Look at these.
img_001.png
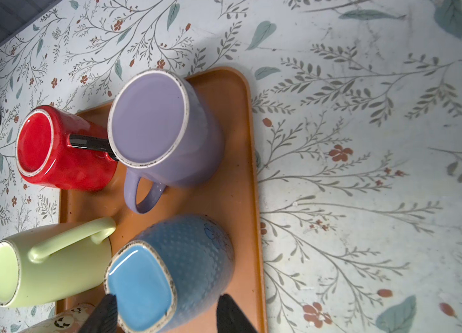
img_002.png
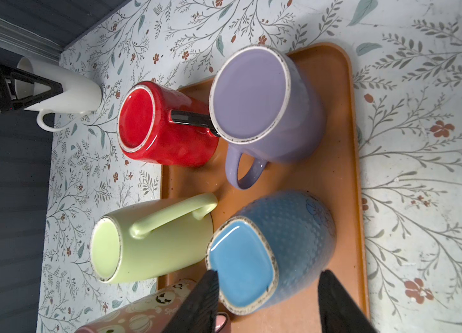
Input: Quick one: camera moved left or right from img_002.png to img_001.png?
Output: right
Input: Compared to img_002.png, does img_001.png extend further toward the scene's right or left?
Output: right
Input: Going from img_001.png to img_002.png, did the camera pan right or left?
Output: left
